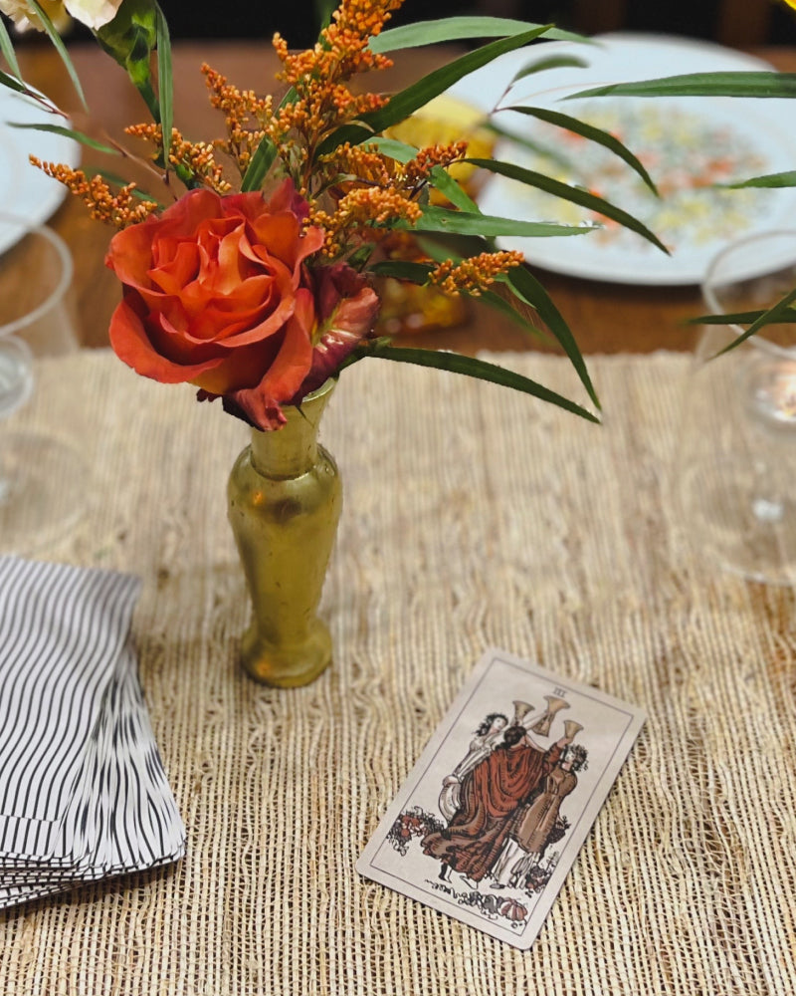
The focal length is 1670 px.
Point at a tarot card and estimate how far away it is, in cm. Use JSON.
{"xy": [502, 799], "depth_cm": 72.4}
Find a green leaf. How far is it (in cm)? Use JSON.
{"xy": [476, 373], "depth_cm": 65.0}
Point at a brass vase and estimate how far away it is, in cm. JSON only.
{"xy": [287, 544], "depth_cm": 70.1}
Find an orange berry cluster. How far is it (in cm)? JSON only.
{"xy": [100, 195], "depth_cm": 61.4}
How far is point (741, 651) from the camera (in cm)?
79.6
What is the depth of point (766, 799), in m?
0.734
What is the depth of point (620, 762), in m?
0.744
